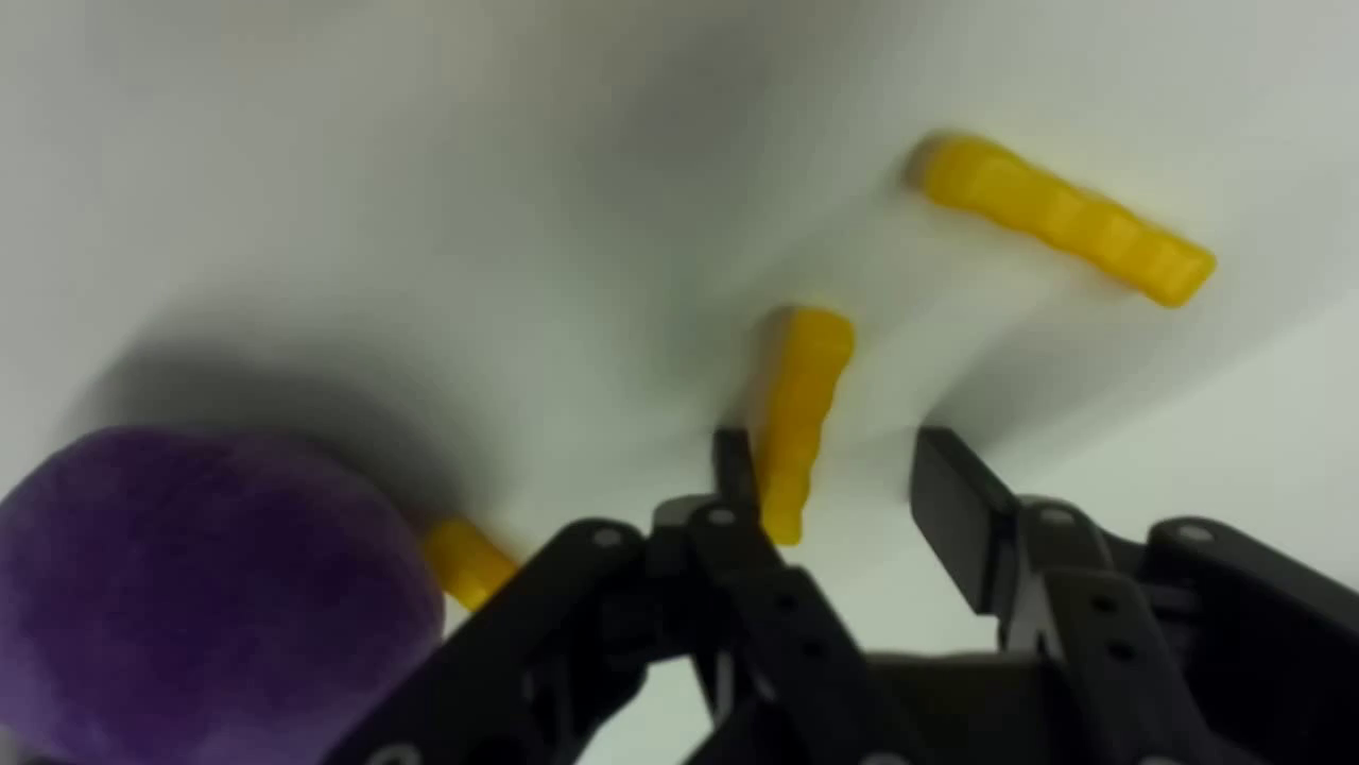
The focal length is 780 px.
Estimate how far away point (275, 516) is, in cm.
13.6
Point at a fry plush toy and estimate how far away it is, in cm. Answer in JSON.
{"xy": [805, 415], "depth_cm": 16.3}
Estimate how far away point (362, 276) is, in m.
0.16
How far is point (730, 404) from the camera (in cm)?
16.9
